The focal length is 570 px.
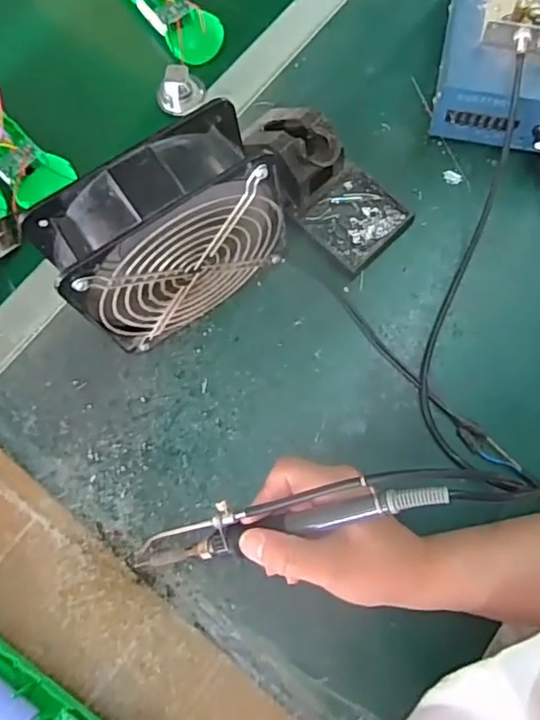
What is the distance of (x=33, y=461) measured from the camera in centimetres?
42.7

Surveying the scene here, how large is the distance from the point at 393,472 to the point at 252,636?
0.138 meters

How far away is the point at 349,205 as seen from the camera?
45.7cm

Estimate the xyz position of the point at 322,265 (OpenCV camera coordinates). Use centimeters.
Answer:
(4.3, -7.7, 45.6)

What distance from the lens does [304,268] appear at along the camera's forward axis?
1.496ft

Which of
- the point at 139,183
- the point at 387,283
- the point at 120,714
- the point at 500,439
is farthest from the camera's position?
the point at 387,283

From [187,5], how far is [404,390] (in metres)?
0.402

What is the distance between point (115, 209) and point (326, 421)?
8.16 inches

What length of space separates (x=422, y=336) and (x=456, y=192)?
13.4cm

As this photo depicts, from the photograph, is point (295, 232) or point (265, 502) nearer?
point (265, 502)

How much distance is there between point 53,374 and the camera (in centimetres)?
45.1

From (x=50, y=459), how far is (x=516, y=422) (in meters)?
0.337

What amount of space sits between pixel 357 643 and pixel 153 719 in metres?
0.130

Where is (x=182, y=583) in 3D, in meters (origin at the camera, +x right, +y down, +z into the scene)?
(-0.056, 0.145, 0.396)

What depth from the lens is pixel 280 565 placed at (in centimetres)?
32.2

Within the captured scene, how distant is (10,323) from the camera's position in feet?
1.514

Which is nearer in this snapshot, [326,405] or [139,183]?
[139,183]

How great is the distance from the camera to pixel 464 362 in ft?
1.413

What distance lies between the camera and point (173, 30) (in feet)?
1.668

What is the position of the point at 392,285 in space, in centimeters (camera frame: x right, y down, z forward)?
(9.8, -6.1, 45.0)

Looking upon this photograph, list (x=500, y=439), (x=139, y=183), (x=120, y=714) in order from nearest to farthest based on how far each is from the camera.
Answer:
(x=139, y=183) < (x=120, y=714) < (x=500, y=439)

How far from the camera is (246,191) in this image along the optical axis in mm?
339

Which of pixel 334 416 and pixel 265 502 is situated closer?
pixel 265 502
